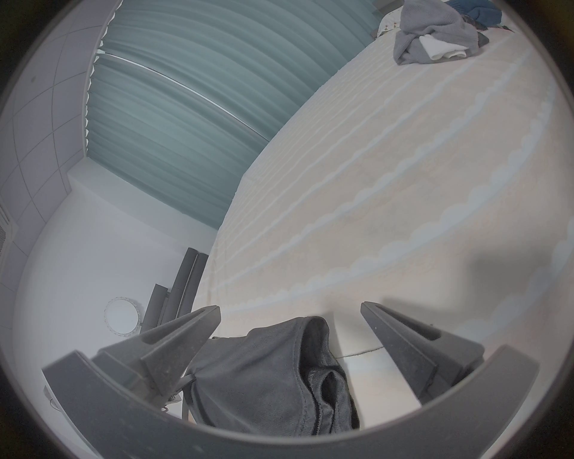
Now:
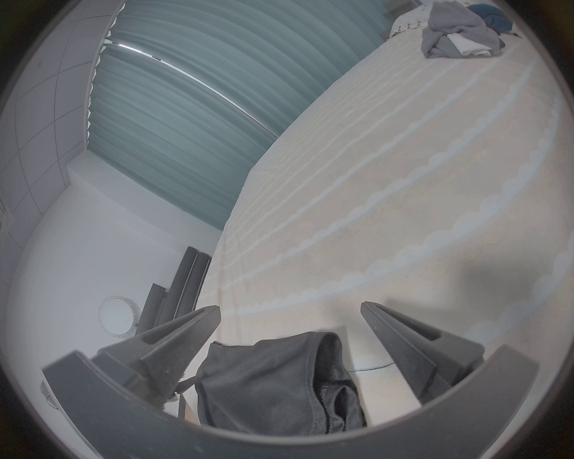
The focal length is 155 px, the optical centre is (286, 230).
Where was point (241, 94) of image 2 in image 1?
[232, 100]
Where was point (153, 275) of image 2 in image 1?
[155, 276]
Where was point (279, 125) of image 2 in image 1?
[270, 129]
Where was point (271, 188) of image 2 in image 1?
[253, 201]
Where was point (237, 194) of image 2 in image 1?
[233, 196]
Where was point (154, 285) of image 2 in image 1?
[157, 285]
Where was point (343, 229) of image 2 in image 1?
[284, 253]
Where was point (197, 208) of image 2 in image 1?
[195, 211]
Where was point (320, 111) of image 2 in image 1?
[301, 121]
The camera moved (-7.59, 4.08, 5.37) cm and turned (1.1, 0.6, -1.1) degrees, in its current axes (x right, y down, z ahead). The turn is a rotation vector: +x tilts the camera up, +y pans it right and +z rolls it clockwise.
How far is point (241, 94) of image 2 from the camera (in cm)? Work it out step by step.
Match in image 1: (232, 100)
Lens distortion: too large to triangulate
Estimated depth ≈ 101.5 cm
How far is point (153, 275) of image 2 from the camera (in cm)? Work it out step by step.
Match in image 1: (155, 276)
Lens distortion: too large to triangulate
Estimated depth ≈ 155.4 cm
